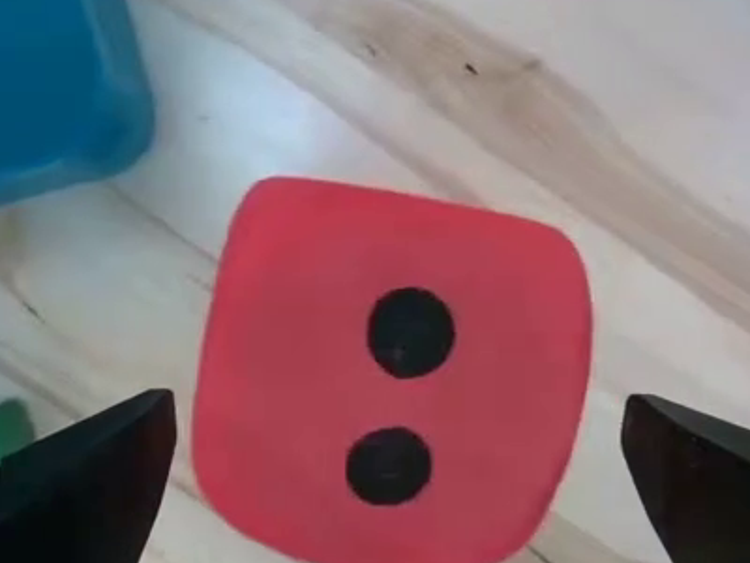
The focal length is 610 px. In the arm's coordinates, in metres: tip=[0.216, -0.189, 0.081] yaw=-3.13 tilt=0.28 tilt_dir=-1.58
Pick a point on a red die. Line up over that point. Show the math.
Red die: pixel (390, 378)
Going straight down, the gripper lands at: (398, 401)
Gap right in the picture ≈ -0.001 m
Gap up in the picture ≈ 0.004 m
Picture right, in the arm's axes = (cos(yaw), sin(yaw)) = (cos(-3.13), sin(-3.13)) = (-1.000, -0.012)
Picture up, in the arm's axes = (-sin(yaw), cos(yaw)) = (0.012, -1.000)
Move = gap right * picture right + gap up * picture up = -0.001 * (-1.000, -0.012) + 0.004 * (0.012, -1.000) = (0.001, -0.004) m
Target = tip + move = (0.216, -0.189) + (0.001, -0.004) = (0.217, -0.193) m
Length of the move = sqrt(0.001^2 + (-0.004)^2) = 0.004 m
Lined up before the move (within 0.02 m)? 0.004 < 0.02, so yes
